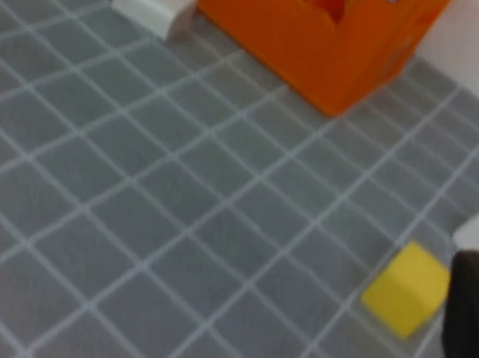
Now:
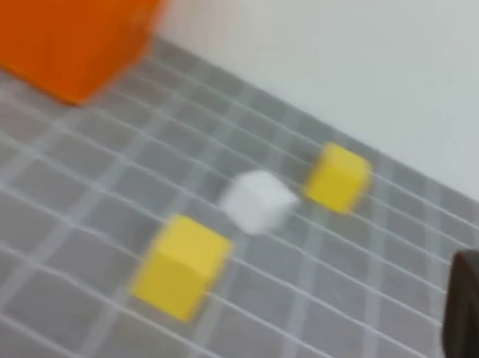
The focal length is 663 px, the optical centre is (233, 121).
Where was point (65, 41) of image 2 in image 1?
[333, 60]
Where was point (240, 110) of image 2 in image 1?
out of view
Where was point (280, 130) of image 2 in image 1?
out of view
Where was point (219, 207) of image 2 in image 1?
[452, 241]
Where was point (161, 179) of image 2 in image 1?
[399, 200]
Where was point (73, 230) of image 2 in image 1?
[318, 232]
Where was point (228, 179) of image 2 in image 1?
[463, 212]
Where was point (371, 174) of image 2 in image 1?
out of view
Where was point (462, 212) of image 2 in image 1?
out of view
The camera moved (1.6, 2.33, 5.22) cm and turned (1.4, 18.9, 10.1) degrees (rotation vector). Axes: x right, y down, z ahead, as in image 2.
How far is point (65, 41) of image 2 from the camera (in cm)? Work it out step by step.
Same point in image 1: (333, 60)
Lens distortion: small
With the camera's turn undone = (333, 60) rotated by (-1.4, -18.9, -10.1) degrees = (102, 79)
Parallax in y = 79 - 41 = 38 px
Pixels from centre = 79 - 121 = -42 px
Depth = (focal length * move down - pixels from centre * move ahead) / parallax = (663 * 2.33 - (-42) * 5.22) / 38 = (1544.79 - (-219.24)) / 38 = 1764.03 / 38 = 46.4 cm
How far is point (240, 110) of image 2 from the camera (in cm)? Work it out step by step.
Same point in image 1: out of view, so can't triangulate
Depth by eye ≈ 58.6 cm
